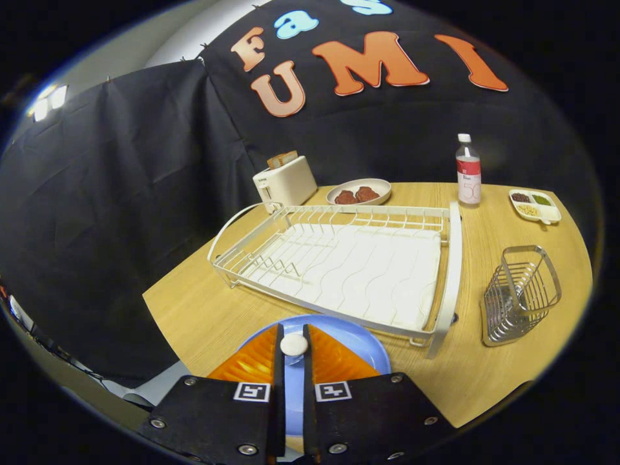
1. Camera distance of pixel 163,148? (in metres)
0.733 metres.
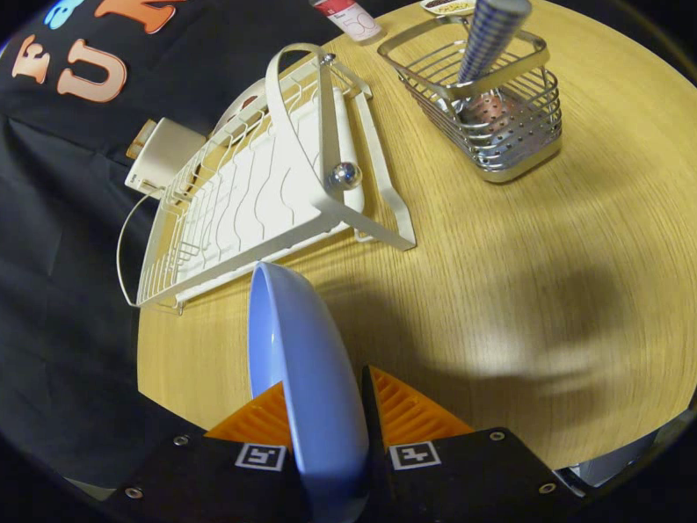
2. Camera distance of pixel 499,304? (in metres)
0.144 metres.
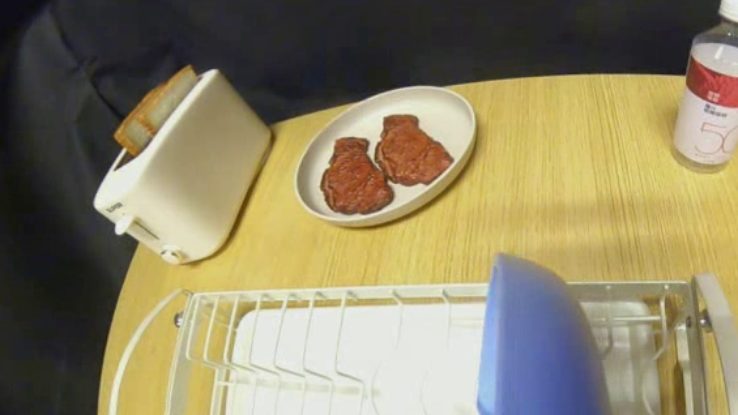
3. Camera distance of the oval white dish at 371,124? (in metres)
0.487 metres.
